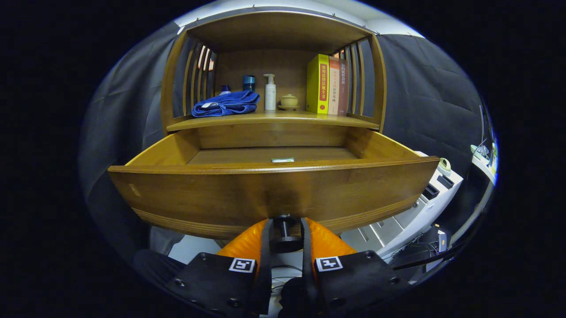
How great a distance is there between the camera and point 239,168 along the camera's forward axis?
11.1 cm

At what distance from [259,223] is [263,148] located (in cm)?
36.0

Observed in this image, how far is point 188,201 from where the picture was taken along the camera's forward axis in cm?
11.8

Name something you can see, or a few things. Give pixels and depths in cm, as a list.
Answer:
- wooden cabinet (274,66): 51.2 cm
- lidded cup (289,102): 53.6 cm
- countertop (274,118): 30.0 cm
- folded towel (226,104): 34.4 cm
- drawer knob (285,229): 12.3 cm
- wooden drawer (265,194): 12.2 cm

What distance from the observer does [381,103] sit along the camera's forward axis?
0.972 feet

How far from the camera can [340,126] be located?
44.4 centimetres

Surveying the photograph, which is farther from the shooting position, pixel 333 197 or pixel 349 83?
pixel 349 83

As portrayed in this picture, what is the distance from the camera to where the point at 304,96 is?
598mm

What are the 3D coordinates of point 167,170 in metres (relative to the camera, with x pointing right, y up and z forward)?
(-0.113, -0.006, 0.102)

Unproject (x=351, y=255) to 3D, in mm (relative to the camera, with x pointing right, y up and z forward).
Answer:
(38, -62, 63)

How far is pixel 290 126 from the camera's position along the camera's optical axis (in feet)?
1.42

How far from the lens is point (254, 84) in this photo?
0.52 m

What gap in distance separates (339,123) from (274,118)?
15.3 cm

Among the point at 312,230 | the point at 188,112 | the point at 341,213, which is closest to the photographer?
the point at 312,230

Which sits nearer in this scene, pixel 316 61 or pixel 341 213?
pixel 341 213

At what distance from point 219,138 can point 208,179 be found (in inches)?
14.44

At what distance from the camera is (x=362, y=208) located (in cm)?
15.3

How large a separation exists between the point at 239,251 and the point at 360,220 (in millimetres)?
146
